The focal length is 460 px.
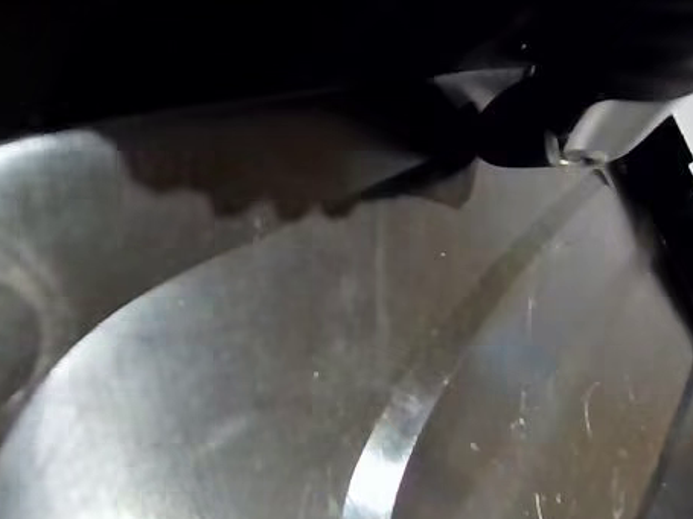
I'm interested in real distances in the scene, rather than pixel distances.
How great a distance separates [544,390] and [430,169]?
0.233 feet

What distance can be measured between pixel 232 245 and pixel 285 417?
0.03m

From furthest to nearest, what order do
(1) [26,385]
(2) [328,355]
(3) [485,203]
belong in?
1. (3) [485,203]
2. (2) [328,355]
3. (1) [26,385]

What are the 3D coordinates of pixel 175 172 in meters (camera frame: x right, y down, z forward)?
(-0.028, -0.014, 0.073)

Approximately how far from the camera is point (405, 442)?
9.6 cm

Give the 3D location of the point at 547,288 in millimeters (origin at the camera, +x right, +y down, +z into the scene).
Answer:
(59, 8, 138)

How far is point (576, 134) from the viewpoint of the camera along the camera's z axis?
3.60 inches

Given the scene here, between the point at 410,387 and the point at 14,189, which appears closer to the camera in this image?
the point at 14,189

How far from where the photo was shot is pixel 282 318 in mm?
83

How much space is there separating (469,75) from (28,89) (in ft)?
0.32

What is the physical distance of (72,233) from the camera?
6.4 cm

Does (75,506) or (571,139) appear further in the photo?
(571,139)

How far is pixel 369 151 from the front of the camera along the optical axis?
0.10 m

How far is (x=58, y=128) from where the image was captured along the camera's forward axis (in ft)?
0.21

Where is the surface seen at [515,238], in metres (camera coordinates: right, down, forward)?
(0.047, -0.006, 0.129)

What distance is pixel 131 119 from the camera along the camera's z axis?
0.07 m

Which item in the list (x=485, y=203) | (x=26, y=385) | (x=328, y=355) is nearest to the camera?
(x=26, y=385)

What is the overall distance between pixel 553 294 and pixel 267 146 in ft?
0.33

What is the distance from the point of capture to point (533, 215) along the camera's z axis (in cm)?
13.5

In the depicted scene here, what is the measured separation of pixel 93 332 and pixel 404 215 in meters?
0.07

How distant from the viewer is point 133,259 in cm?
6.9

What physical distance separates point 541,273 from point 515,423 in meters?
0.04

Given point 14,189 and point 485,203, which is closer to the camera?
point 14,189
